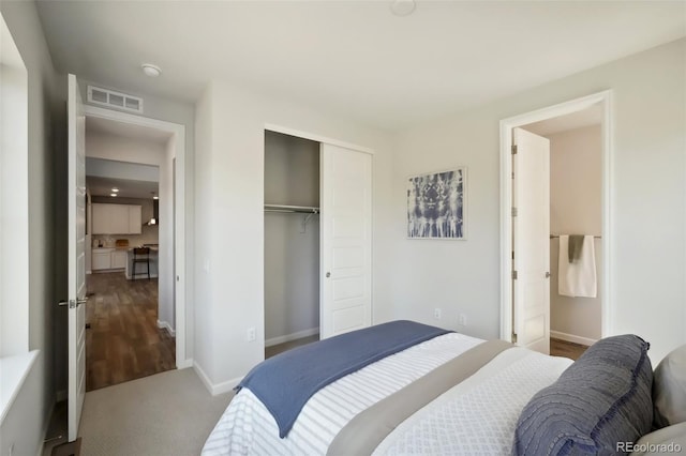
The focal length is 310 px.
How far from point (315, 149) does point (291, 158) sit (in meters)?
0.37

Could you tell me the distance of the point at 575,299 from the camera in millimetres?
3775

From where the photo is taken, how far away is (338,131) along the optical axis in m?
3.41

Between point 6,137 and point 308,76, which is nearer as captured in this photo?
point 6,137

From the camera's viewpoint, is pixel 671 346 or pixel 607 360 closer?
pixel 607 360

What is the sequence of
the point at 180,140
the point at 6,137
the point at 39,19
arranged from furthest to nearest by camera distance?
the point at 180,140, the point at 39,19, the point at 6,137

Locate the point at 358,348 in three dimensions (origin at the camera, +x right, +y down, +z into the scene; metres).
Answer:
(0.09, 0.68, 1.76)

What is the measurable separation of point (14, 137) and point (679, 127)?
3.80m

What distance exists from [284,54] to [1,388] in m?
2.31

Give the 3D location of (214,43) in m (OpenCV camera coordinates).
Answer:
(-0.86, -1.24, 2.10)

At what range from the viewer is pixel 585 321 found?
3.68 meters

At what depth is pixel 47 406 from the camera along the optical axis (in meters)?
2.08

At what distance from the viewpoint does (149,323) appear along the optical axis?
4.45 m

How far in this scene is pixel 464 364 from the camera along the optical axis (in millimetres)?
1576

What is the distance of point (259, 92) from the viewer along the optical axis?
2797 mm

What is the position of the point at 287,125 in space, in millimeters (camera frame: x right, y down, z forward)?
(-528, -979, 2998)

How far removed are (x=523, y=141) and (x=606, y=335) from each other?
1748mm

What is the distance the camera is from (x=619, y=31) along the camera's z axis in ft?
6.40

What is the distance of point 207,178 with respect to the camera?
267 centimetres

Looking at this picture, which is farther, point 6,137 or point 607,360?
point 6,137

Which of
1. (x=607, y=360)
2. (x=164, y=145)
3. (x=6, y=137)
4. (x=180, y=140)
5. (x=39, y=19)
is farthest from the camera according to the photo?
(x=164, y=145)

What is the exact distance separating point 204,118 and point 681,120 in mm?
3519

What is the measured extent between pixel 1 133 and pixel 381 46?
2.12m
